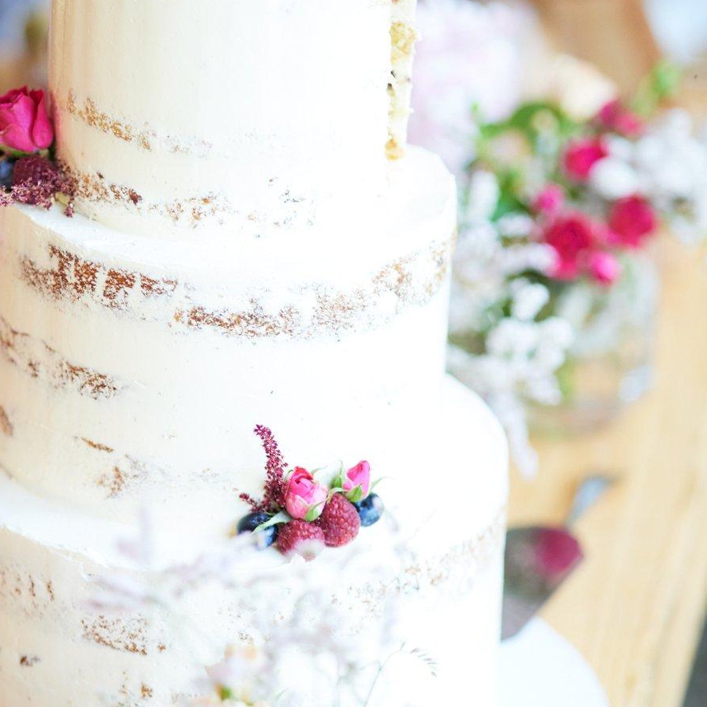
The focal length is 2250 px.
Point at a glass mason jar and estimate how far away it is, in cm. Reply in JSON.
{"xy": [604, 350], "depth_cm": 127.9}
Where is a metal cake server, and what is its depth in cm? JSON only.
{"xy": [544, 558], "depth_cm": 109.3}
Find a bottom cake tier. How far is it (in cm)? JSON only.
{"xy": [148, 654], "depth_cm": 85.5}
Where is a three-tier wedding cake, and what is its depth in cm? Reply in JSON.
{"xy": [212, 317], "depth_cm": 83.4}
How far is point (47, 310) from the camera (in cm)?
86.0
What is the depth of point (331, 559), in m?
0.849
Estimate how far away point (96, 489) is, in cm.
87.0
